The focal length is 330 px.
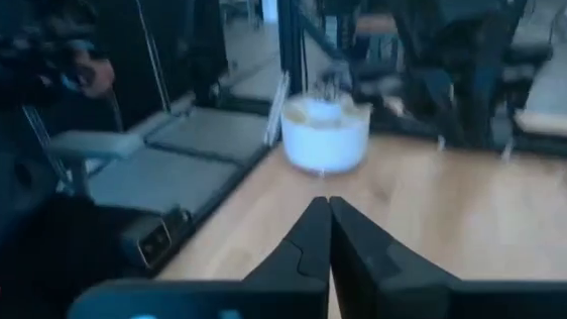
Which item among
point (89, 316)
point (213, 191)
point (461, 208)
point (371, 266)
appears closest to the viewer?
point (89, 316)

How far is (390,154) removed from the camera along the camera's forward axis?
599mm

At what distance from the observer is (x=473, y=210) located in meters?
0.458

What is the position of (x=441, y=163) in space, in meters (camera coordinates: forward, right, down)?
(0.567, 0.279, 0.006)

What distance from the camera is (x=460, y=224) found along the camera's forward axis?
43.6 cm

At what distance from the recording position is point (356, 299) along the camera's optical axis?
70mm

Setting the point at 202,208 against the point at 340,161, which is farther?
the point at 340,161

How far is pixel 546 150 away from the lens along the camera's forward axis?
0.563 metres

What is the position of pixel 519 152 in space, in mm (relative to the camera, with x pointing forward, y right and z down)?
(580, 430, -12)

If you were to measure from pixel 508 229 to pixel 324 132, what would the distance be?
0.283 metres

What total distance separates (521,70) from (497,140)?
12.35 inches

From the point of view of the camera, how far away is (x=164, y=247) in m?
0.417

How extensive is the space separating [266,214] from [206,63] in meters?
0.456

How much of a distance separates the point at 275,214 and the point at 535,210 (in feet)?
1.215

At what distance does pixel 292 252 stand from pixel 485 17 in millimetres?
306

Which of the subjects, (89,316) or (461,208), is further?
(461,208)

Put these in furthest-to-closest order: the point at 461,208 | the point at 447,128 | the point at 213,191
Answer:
the point at 213,191 > the point at 461,208 > the point at 447,128

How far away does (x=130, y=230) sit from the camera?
0.386 m

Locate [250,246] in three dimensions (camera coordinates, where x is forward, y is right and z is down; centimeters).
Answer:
(42.4, -4.2, 11.3)

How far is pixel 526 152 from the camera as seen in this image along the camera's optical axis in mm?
576

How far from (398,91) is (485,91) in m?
0.078

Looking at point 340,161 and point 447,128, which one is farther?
point 340,161

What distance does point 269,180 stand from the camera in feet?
1.813
